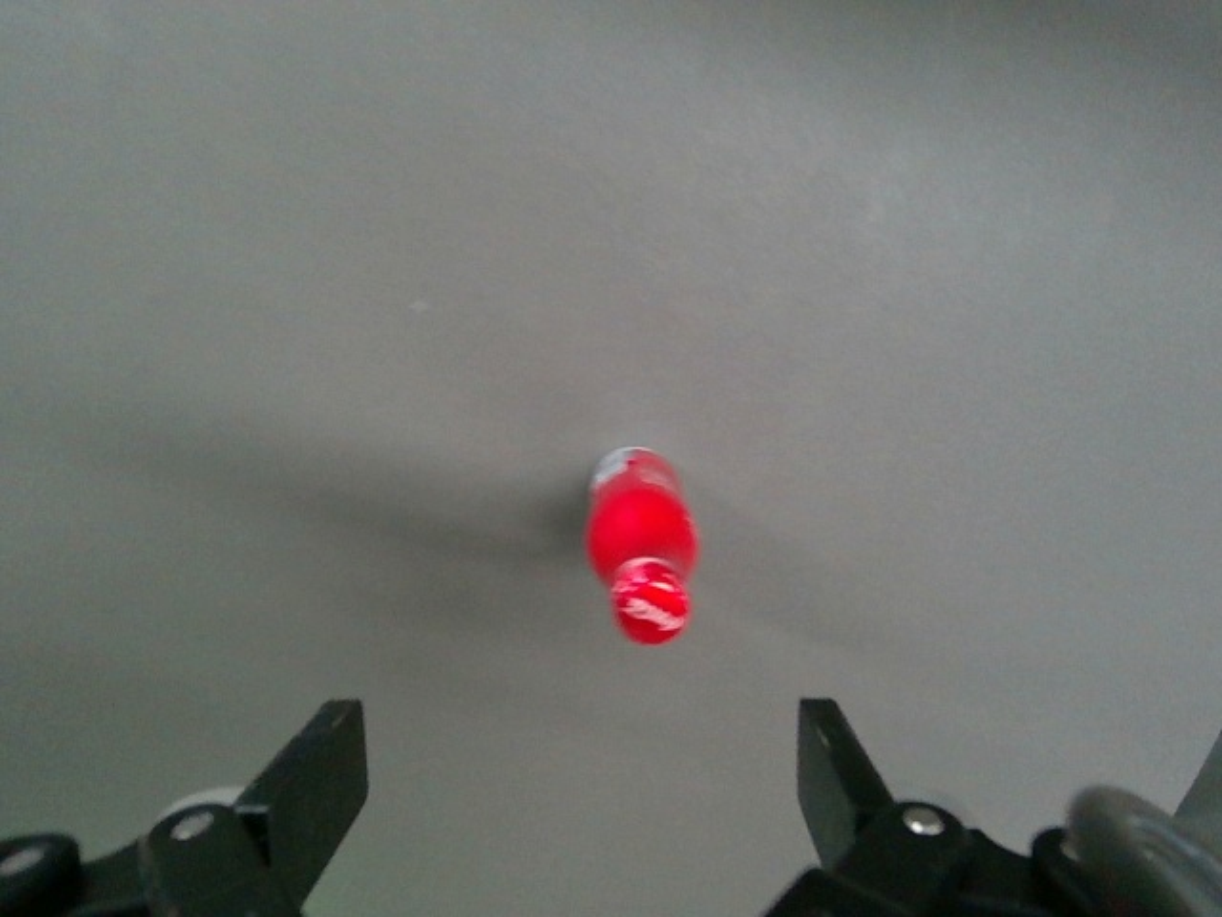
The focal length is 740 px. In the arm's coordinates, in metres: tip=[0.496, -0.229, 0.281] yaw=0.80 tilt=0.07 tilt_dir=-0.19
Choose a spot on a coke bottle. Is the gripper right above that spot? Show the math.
Coke bottle: pixel (640, 545)
Going straight down, the gripper lands at: (586, 457)
Offset right in the image ≈ 0.024 m
Offset up in the image ≈ -0.009 m
Image right, in the arm's axes = (cos(yaw), sin(yaw)) = (cos(0.80), sin(0.80)) = (0.697, 0.717)
Image up, in the arm's axes = (-sin(yaw), cos(yaw)) = (-0.717, 0.697)
Move = offset right × image right + offset up × image up = 0.024 × (0.697, 0.717) + (-0.009) × (-0.717, 0.697) = (0.023, 0.011) m
New position = tip + move = (0.496, -0.229) + (0.023, 0.011) = (0.519, -0.218) m
Distance to move = √(0.023² + 0.011²) = 0.025 m
Lined up (within 0.02 m)? 0.025 ≥ 0.02, so no
